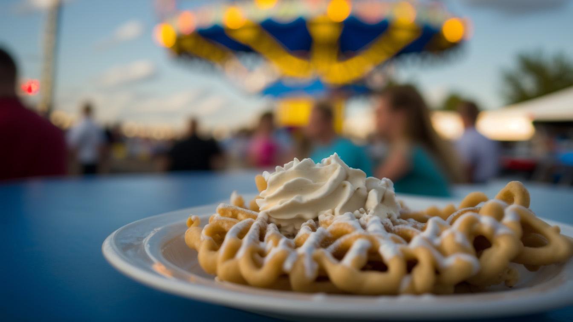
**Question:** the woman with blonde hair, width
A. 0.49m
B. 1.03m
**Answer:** A. 0.49m

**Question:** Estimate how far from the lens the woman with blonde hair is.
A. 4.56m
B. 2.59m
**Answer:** A. 4.56m

